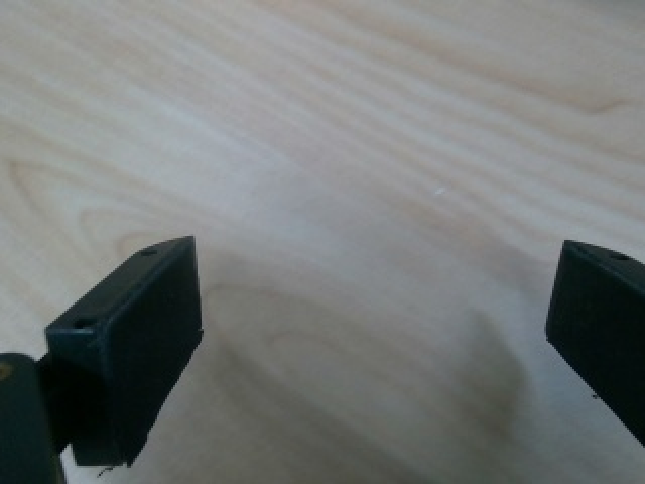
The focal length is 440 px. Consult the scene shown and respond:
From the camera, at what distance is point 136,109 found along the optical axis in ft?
0.470

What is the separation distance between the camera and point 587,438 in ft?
0.327

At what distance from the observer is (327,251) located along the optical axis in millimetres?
120

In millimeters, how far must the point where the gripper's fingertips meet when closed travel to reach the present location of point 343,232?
15

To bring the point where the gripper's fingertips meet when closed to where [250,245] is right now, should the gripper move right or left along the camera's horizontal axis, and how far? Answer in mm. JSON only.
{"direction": "left", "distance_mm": 30}

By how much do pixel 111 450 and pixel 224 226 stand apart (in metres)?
0.069

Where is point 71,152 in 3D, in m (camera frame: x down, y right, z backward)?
(-0.028, -0.077, -0.136)

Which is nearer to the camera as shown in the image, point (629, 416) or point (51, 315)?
point (629, 416)

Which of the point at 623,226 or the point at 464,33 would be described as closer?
the point at 623,226

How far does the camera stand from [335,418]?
10.2 centimetres

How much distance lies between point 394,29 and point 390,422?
0.439ft

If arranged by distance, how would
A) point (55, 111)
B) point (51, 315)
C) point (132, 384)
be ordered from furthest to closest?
point (55, 111) > point (51, 315) > point (132, 384)

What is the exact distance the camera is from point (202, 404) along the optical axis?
104 mm

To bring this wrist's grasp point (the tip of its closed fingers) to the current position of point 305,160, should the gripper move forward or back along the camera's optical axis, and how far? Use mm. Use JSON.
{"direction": "forward", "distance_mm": 22}

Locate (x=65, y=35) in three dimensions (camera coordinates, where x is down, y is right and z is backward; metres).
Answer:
(-0.075, -0.093, -0.159)

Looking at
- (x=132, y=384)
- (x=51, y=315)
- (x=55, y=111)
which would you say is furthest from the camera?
(x=55, y=111)

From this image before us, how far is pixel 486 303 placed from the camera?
0.114m

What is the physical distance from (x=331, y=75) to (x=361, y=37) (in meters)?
0.022

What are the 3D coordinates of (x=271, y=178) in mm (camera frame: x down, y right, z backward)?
(-19, -15, -131)

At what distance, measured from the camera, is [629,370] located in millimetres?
70

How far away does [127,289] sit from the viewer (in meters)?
0.069

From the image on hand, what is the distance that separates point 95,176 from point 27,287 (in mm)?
37

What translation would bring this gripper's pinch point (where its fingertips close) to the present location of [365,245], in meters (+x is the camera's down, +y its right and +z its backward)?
(-0.006, 0.001, -0.009)

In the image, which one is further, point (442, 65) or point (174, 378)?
point (442, 65)

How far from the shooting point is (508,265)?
4.67 inches

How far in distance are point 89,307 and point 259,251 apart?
0.193ft

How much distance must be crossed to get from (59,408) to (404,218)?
92mm
